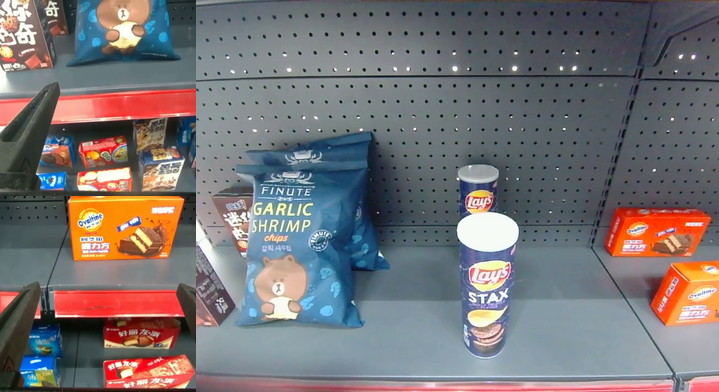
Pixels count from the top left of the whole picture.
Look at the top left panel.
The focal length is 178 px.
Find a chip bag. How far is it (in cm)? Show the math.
Location: (125, 30)
Opposite edges: (74, 32), (169, 27)
Size in pixels = sqrt((169 - 74)^2 + (32 - 27)^2) = 95 px
True size ≈ 16.0 cm
Distance = focal length * true size / size in pixels = 178 * 16.0 / 95 = 30.0 cm
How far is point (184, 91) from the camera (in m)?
0.26
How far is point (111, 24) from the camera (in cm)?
27.8
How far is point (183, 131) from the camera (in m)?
0.63
